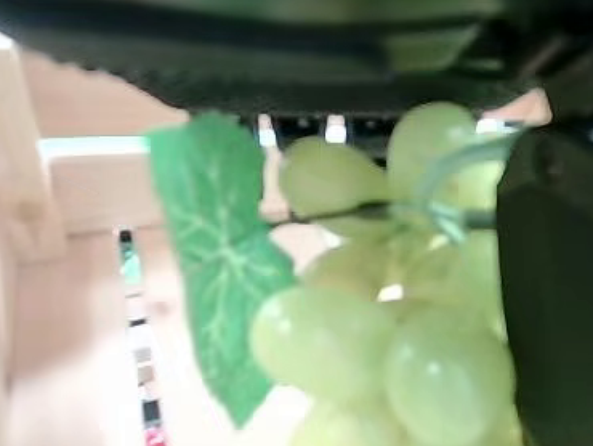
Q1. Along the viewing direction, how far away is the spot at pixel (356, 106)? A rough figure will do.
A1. Roughly 3 inches from the viewpoint.

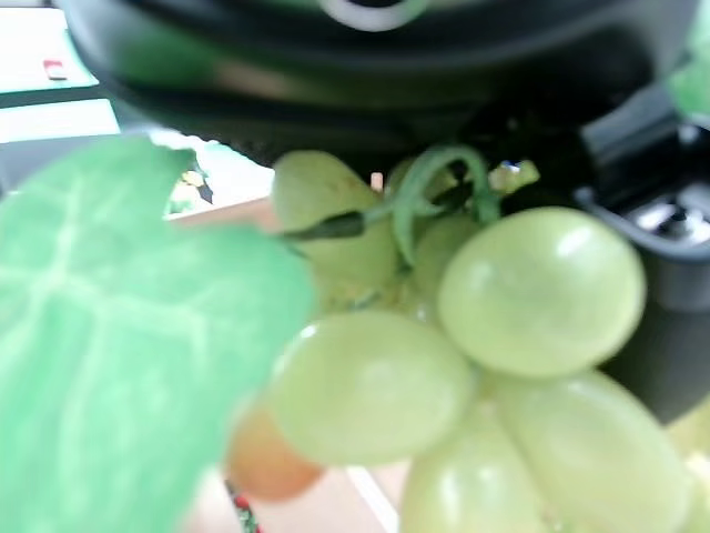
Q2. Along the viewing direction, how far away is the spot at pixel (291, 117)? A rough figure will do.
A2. Roughly 2 inches from the viewpoint.

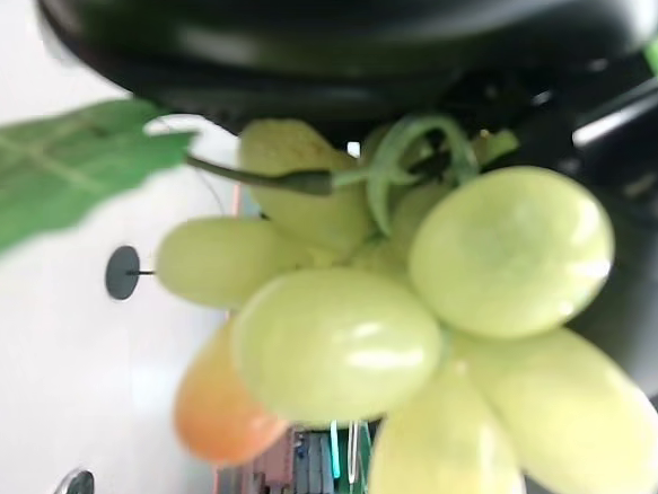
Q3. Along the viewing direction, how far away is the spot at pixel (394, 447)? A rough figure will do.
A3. Roughly 2 inches from the viewpoint.

